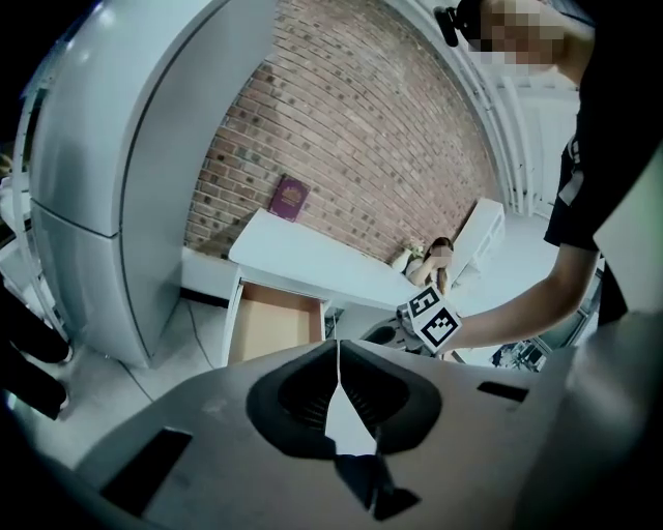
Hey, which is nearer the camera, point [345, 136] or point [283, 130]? point [283, 130]
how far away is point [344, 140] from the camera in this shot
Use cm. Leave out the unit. 72.9
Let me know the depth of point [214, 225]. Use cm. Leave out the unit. 72.9
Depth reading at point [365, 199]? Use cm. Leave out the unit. 95.5
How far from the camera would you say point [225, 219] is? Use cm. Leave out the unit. 73.8
